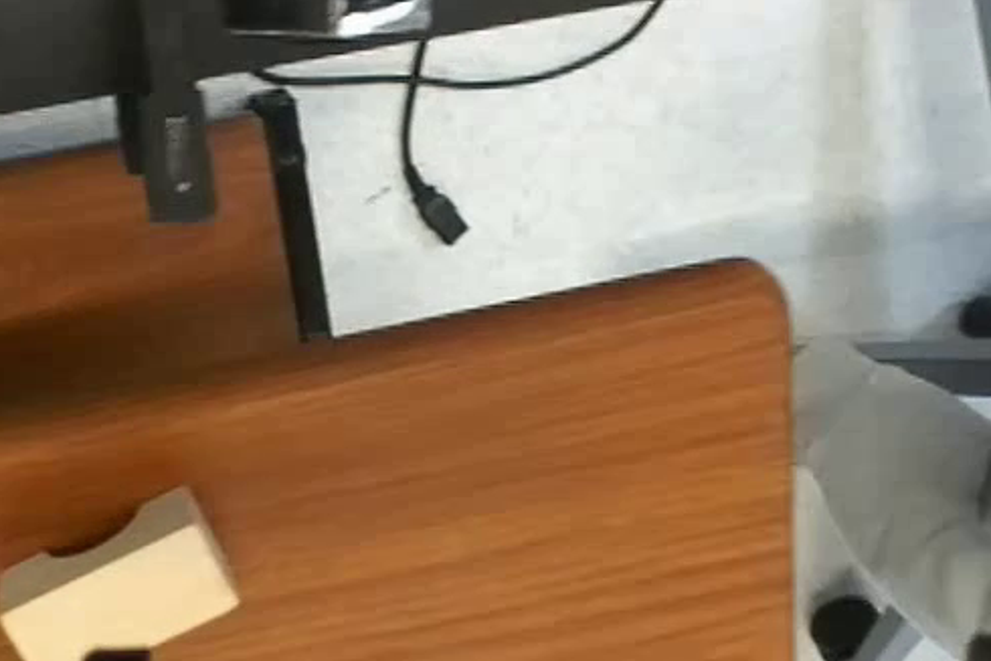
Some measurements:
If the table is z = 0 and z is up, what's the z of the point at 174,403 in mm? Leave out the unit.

0

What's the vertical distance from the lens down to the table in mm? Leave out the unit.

400

